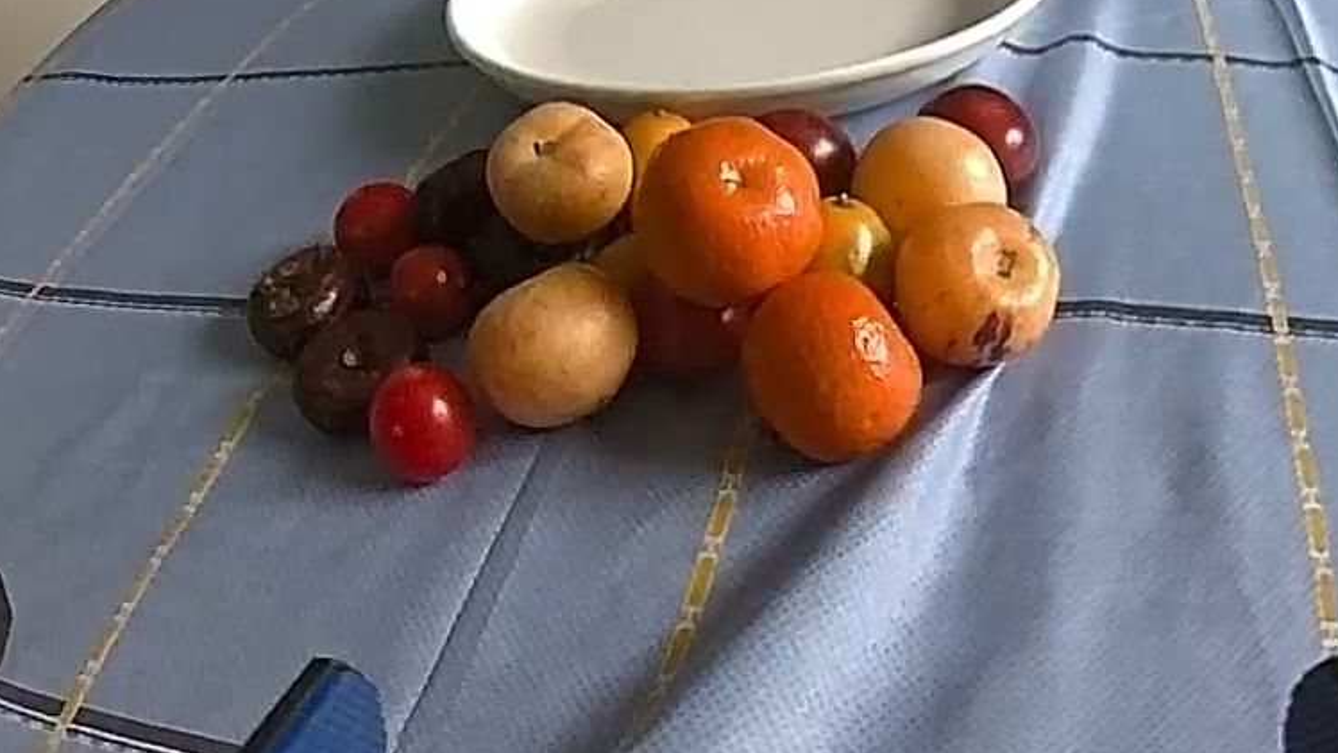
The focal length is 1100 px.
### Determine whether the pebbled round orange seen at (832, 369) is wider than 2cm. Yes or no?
Yes.

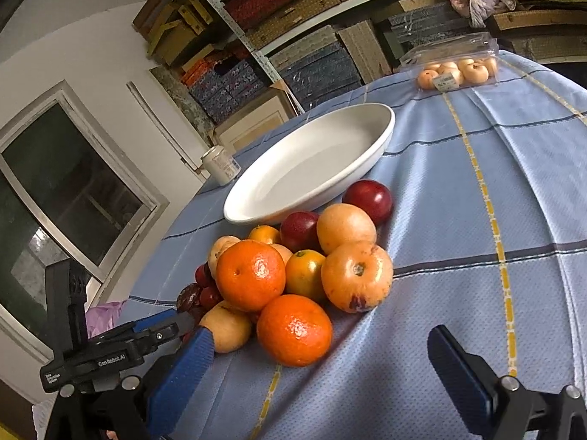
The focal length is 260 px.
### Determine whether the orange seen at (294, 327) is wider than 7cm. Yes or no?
No.

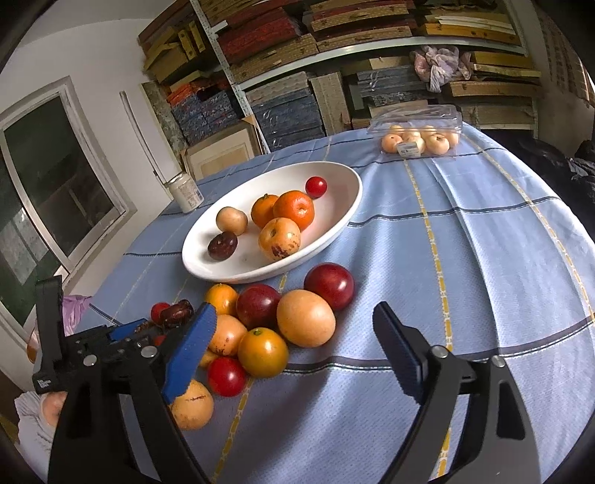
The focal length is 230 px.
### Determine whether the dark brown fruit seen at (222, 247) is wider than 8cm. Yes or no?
No.

